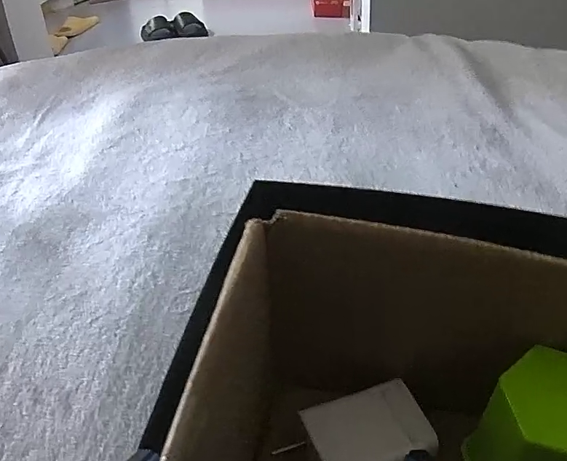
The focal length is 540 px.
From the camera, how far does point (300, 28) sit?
6.355ft

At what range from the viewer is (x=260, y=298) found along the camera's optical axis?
17.7cm

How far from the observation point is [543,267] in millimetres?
156

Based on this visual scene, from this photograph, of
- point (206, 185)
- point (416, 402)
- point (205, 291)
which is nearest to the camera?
point (416, 402)

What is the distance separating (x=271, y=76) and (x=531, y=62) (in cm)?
28.1

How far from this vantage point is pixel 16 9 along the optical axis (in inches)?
57.72

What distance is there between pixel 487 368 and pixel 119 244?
0.739ft

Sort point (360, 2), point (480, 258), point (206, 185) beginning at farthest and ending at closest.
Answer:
point (360, 2) → point (206, 185) → point (480, 258)

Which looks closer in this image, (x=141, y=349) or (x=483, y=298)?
(x=483, y=298)

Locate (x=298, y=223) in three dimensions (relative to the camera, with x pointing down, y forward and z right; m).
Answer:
(-0.002, 0.169, 0.005)

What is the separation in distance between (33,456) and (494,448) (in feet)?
0.63

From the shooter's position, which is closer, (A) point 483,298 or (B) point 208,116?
(A) point 483,298

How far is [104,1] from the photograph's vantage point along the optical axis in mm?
2604

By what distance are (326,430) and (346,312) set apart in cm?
4.3

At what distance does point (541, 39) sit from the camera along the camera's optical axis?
137.7cm

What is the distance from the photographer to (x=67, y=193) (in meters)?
0.38

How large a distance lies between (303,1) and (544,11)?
1.15 m

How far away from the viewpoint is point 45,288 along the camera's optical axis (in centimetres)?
29.2

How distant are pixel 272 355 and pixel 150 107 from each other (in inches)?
13.94

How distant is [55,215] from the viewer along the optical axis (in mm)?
358

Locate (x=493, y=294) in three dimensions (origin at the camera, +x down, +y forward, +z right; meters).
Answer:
(0.019, 0.168, 0.069)

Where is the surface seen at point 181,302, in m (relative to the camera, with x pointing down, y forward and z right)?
(0.037, 0.276, -0.053)
